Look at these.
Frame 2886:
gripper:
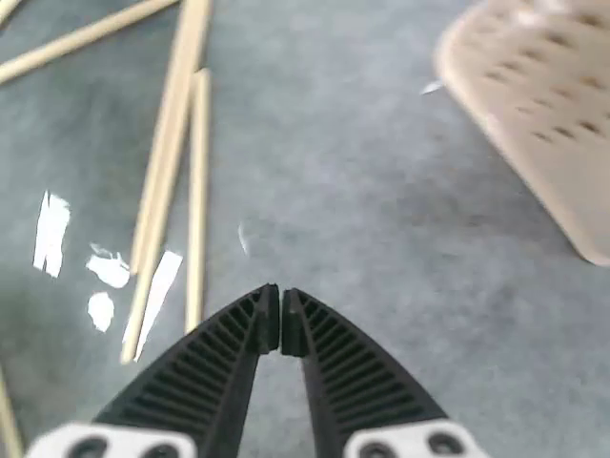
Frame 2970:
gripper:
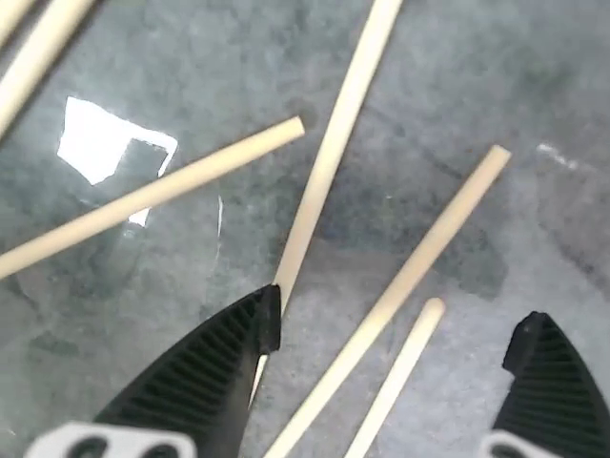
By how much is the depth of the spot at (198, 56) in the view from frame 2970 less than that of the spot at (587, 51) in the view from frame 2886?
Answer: 0.028 meters.
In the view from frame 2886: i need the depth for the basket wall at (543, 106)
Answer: ~0.162 meters.
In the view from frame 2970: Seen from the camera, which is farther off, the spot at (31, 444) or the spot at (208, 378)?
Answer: The spot at (31, 444).
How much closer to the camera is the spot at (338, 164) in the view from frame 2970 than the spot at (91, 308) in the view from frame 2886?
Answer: 0.111 meters.
